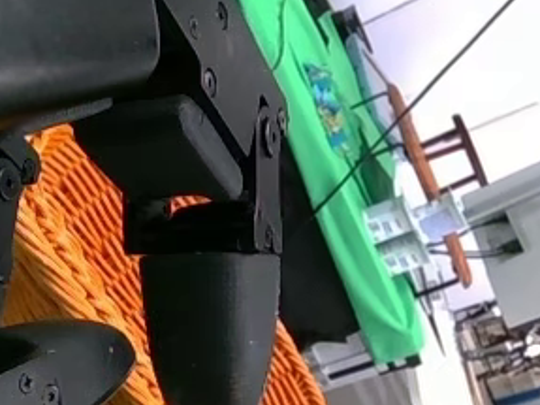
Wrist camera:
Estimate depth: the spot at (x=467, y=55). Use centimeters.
202.1 centimeters
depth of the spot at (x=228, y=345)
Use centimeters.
13.7 centimeters
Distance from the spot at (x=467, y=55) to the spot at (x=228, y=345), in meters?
1.992 meters
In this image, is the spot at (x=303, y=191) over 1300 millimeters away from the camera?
no
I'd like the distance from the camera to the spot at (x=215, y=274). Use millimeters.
137 millimeters
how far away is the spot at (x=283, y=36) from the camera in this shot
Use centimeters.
94.4 centimeters
